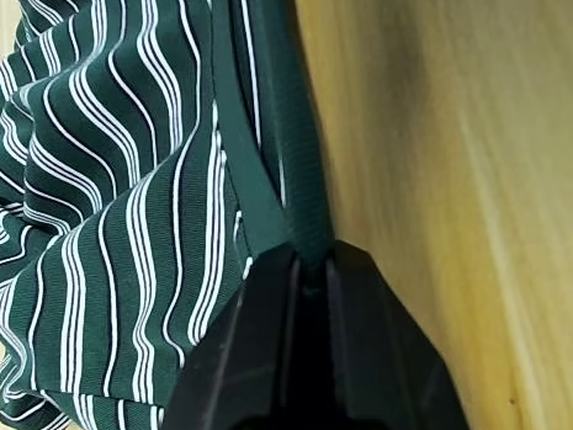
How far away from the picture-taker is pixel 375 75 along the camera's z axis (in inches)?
4.98

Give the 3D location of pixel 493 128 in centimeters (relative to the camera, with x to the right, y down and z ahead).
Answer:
(5.9, -2.4, 10.3)

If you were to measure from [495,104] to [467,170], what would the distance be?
2.0 centimetres

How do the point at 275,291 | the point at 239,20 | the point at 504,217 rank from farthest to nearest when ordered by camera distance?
1. the point at 239,20
2. the point at 504,217
3. the point at 275,291

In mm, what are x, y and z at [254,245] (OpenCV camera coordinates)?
(-9, 9, 108)

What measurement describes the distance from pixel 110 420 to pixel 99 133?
0.123 meters

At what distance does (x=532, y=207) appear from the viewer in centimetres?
9.8

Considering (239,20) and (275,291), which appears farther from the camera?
(239,20)

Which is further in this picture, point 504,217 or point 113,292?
point 113,292

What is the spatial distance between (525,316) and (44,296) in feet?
0.588

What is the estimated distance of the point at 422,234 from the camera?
0.375ft

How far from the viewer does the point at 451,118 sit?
0.110m

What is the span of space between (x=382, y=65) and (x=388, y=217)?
5.2 centimetres

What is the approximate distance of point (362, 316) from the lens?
0.212 feet

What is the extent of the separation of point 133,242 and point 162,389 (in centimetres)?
5.4

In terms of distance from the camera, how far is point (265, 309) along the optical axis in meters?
0.067

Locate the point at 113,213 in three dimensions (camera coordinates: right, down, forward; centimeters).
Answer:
(-6.9, 0.0, 15.2)

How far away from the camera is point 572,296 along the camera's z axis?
3.62 inches

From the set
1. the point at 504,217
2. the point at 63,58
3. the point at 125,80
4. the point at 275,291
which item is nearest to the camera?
the point at 275,291

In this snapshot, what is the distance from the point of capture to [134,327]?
0.145 metres

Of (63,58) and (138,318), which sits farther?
(63,58)

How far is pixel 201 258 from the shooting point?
0.427ft

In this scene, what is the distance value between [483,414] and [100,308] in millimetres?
141
